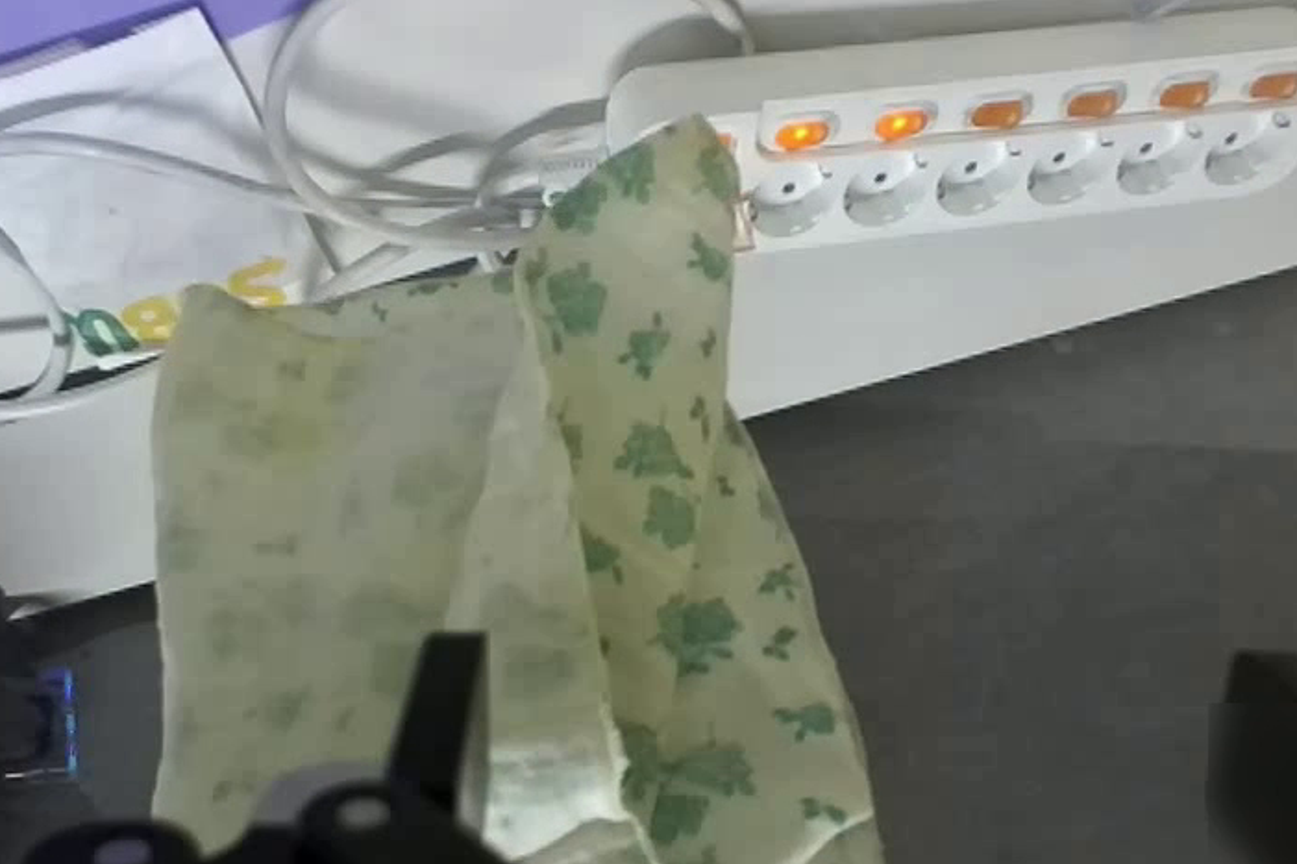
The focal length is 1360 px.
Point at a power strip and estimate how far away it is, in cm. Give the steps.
Location: (1079, 119)
Edge pixels: (965, 37), (983, 226)
Size in the image = √((983 − 965)² + (226 − 37)²) = 190 px
Physical size ≈ 8.3 cm
Depth = focal length × physical size / size in the image = 1360 × 8.3 / 190 = 59.4 cm
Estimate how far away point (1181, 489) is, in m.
0.653
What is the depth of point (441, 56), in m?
0.538
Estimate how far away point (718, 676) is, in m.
0.274
